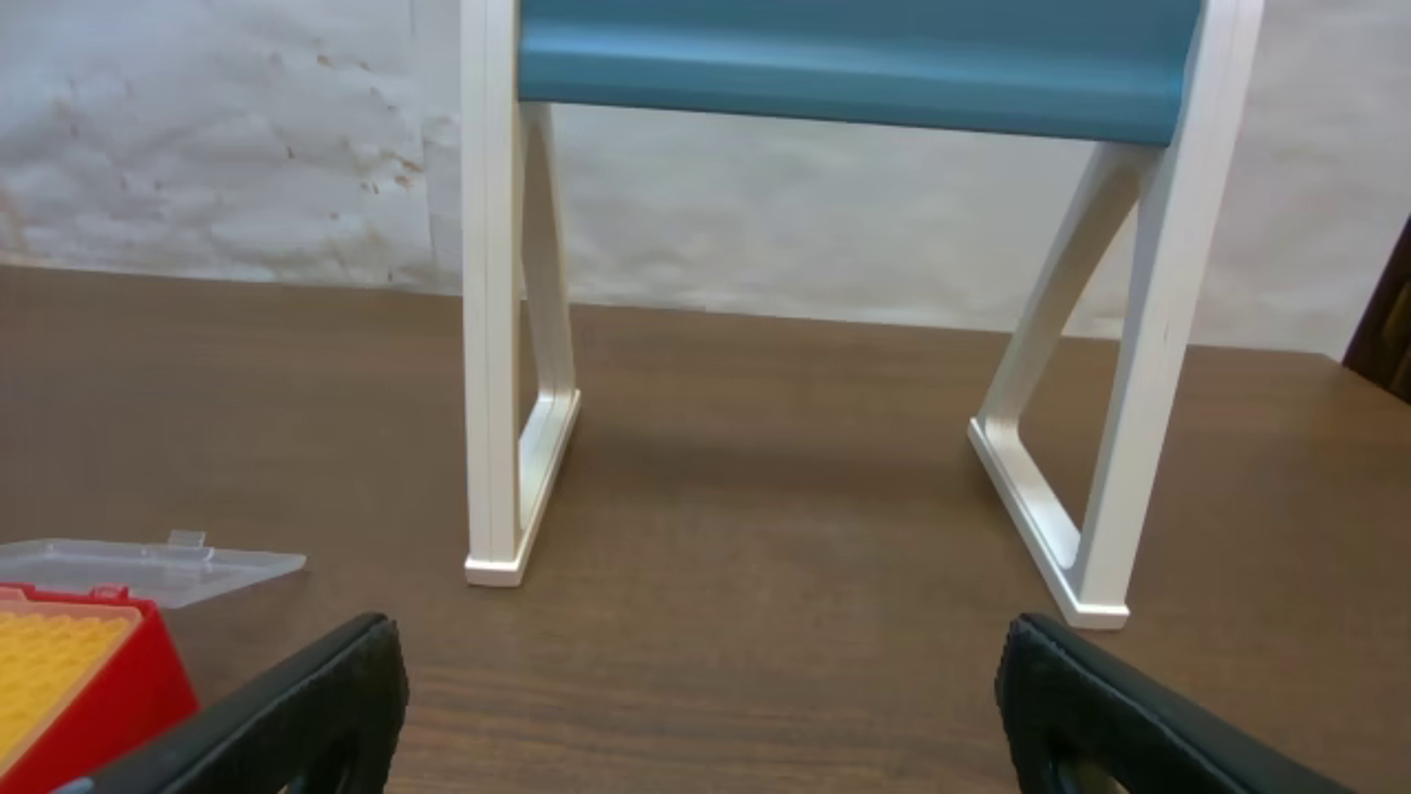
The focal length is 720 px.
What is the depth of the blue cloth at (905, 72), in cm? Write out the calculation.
True span ≈ 25.3 cm
Edge pixels: (521, 72), (1182, 72)
Span in pixels = 1182 - 521 = 661 px
Depth = focal length * true span / span in pixels = 720 * 25.3 / 661 = 27.6 cm
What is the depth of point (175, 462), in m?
0.40
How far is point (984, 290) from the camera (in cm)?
61.2
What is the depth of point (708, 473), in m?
0.43
